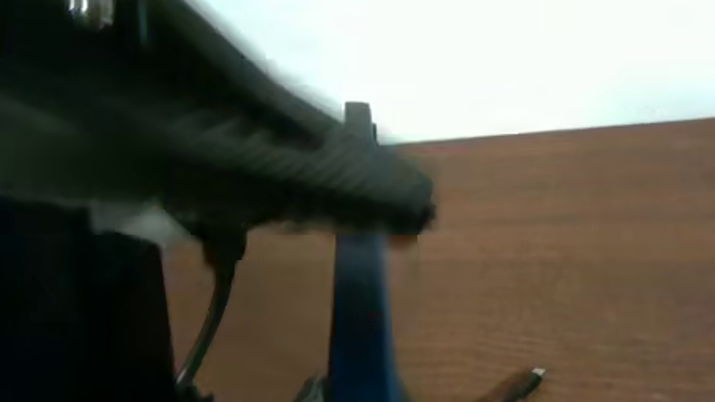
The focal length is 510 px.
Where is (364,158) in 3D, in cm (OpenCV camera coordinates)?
(0.1, -0.6, 7.2)

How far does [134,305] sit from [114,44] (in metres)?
0.071

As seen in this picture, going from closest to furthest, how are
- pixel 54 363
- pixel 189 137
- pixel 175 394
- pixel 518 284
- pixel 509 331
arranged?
1. pixel 189 137
2. pixel 54 363
3. pixel 175 394
4. pixel 509 331
5. pixel 518 284

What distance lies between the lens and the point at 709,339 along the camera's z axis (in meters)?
0.293

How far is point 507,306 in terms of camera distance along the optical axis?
0.346 meters

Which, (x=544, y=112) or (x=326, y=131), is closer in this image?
(x=326, y=131)

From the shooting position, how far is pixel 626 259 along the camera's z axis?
0.347 m

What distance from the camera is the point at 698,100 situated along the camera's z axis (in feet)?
1.341

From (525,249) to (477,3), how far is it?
7.51 inches

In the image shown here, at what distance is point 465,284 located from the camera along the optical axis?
369mm

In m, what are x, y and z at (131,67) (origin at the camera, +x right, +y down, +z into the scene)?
(-0.038, -0.022, 0.087)

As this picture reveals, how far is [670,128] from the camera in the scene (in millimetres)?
424

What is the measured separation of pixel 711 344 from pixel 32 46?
34.8 centimetres

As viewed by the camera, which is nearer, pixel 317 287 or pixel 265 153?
pixel 265 153

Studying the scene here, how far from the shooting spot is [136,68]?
8.7cm

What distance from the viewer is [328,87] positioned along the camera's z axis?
47.9 cm

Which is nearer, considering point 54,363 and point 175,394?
point 54,363

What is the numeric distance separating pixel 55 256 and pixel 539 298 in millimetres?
305

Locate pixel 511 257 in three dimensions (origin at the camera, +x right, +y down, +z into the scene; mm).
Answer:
(114, 42, 375)

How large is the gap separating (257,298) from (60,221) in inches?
12.29

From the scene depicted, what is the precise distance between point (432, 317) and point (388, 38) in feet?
0.759

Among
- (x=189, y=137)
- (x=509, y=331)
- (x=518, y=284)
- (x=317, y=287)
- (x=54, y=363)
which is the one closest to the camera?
(x=189, y=137)

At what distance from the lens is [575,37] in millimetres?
395
